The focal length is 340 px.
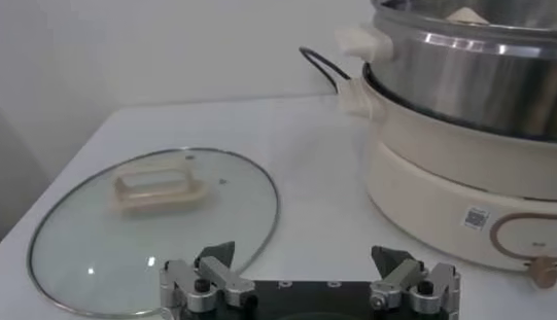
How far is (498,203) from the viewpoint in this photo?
0.280 meters

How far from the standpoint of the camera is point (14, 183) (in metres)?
0.758

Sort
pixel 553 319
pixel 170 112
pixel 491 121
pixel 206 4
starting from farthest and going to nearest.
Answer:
pixel 170 112
pixel 206 4
pixel 553 319
pixel 491 121

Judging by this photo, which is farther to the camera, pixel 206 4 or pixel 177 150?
pixel 206 4

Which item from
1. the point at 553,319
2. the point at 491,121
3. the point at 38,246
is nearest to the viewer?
the point at 491,121

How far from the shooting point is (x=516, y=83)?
233mm

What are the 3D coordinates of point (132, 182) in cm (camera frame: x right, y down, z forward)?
(-16.9, 2.6, 39.3)

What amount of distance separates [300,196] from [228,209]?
3.66 inches

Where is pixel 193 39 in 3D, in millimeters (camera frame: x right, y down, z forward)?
(-156, -219, 626)

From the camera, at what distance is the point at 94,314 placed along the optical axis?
298 millimetres

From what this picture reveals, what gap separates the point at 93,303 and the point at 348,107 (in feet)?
1.006

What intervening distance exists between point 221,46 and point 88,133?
335 mm

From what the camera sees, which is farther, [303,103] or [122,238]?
[303,103]

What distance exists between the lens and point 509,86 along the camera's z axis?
236 mm

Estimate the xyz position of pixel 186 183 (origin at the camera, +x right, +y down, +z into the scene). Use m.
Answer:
(-0.107, 0.028, 0.399)

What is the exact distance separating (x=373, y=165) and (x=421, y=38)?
0.506ft

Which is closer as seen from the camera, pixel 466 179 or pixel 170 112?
pixel 466 179

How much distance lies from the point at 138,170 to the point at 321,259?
0.230 meters

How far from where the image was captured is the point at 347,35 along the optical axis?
32.9 centimetres

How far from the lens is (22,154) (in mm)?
721

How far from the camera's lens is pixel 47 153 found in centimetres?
72.4

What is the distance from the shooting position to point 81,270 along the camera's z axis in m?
0.339

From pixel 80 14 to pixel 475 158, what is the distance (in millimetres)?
645
